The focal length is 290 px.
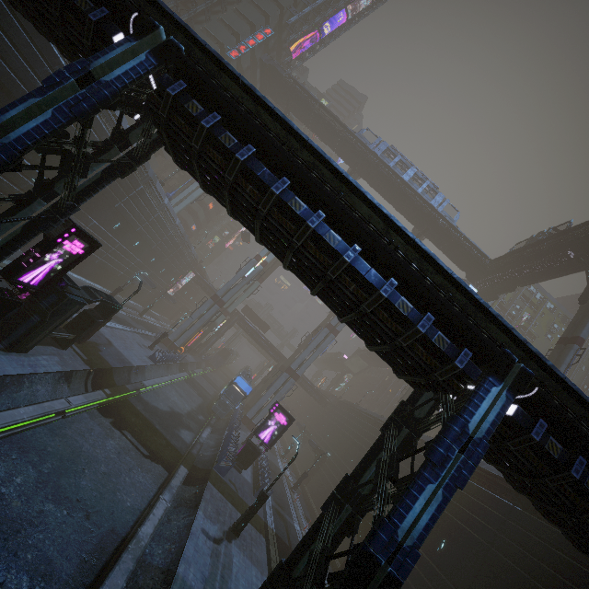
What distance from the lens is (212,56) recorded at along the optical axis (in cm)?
803

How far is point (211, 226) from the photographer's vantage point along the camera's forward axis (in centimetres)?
7956

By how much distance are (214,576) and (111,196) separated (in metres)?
31.3

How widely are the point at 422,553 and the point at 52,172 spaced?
39.5 meters

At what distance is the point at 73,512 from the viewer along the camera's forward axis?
1068 centimetres

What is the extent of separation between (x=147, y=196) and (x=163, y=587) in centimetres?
3386

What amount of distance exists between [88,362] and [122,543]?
36.6ft

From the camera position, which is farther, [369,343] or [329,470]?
[329,470]

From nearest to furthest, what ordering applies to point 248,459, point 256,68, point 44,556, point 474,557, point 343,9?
1. point 44,556
2. point 474,557
3. point 248,459
4. point 256,68
5. point 343,9

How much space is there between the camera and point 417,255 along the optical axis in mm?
7898

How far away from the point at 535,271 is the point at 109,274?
186 feet

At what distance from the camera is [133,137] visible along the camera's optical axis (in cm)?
1061

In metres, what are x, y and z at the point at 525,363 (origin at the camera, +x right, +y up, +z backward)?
(6.27, -1.89, -8.02)

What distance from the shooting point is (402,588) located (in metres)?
19.7

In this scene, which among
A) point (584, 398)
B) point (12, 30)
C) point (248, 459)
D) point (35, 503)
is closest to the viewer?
point (584, 398)

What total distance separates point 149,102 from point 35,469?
44.3 ft

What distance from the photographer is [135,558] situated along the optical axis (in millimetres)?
10219

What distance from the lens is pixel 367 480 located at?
856 centimetres

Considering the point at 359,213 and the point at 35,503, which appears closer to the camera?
the point at 359,213

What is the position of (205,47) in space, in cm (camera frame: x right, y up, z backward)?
(-240, 667, -795)

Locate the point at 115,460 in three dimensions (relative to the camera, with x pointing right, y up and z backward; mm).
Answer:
(-9051, -8399, -14891)

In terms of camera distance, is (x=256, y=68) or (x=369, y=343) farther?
(x=256, y=68)

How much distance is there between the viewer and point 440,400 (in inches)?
337
